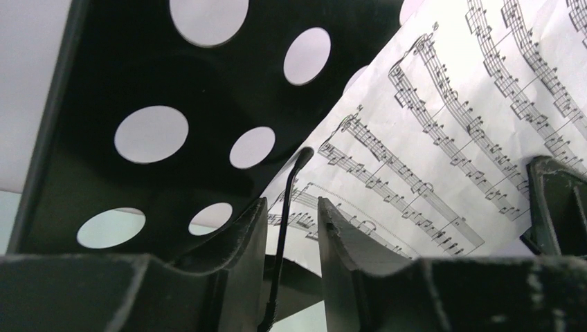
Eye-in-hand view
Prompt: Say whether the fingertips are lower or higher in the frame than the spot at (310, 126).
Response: lower

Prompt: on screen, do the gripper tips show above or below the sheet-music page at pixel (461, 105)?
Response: below

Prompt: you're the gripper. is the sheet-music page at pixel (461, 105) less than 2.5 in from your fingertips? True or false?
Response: false

